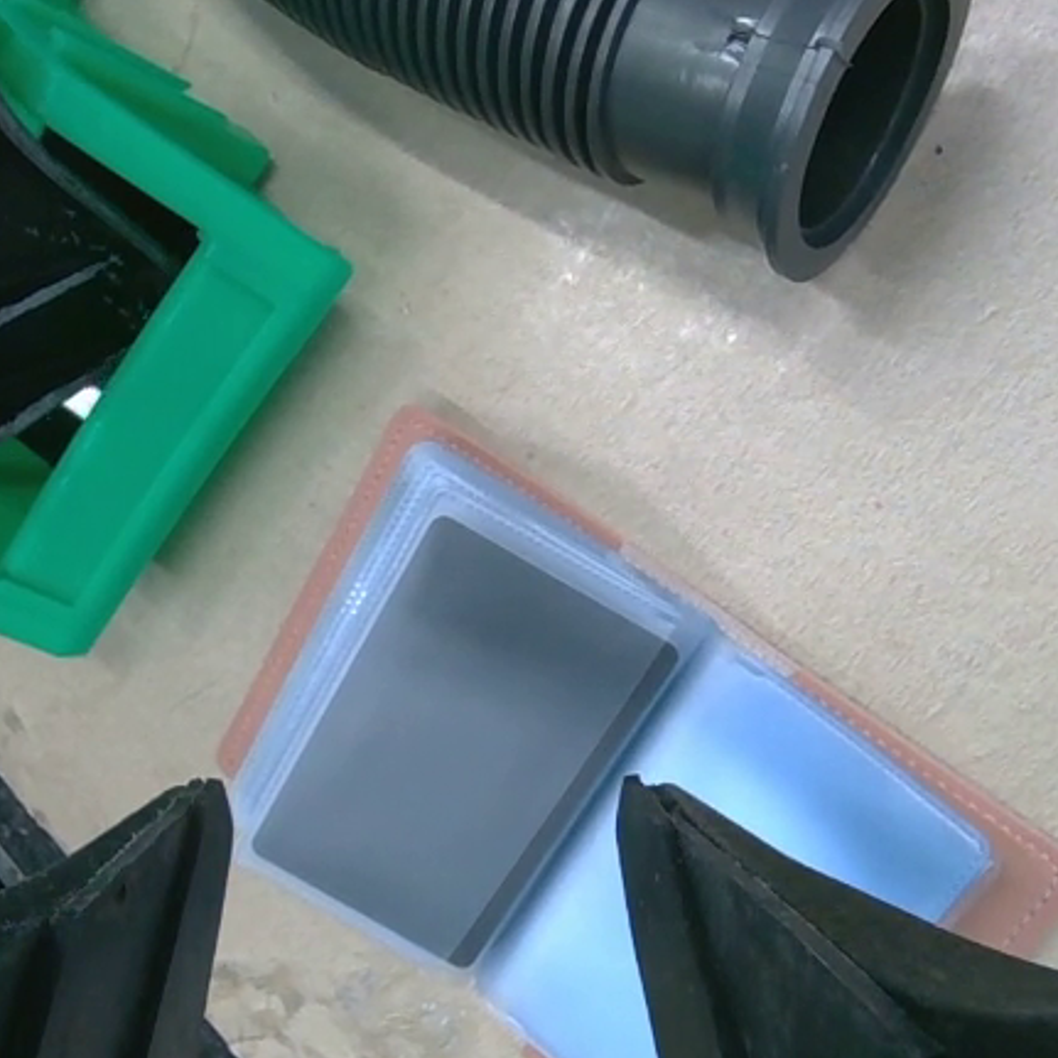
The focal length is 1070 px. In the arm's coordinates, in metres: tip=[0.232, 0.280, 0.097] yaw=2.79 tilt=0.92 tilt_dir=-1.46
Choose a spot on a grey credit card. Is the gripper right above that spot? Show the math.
Grey credit card: at (501, 683)
Spot straight below the gripper: (602, 698)
Gap right in the picture: about -0.019 m
Gap up in the picture: about 0.003 m
Picture right, in the arm's axes = (cos(yaw), sin(yaw)) = (cos(2.79), sin(2.79)) = (-0.939, 0.344)
Picture up, in the arm's axes = (-sin(yaw), cos(yaw)) = (-0.344, -0.939)
Move = gap right * picture right + gap up * picture up = -0.019 * (-0.939, 0.344) + 0.003 * (-0.344, -0.939) = (0.017, -0.009) m
New position = tip + move = (0.232, 0.280) + (0.017, -0.009) = (0.249, 0.271) m
Length of the move = sqrt(0.017^2 + (-0.009)^2) = 0.019 m
Lined up (within 0.02 m)? 0.019 < 0.02, so yes
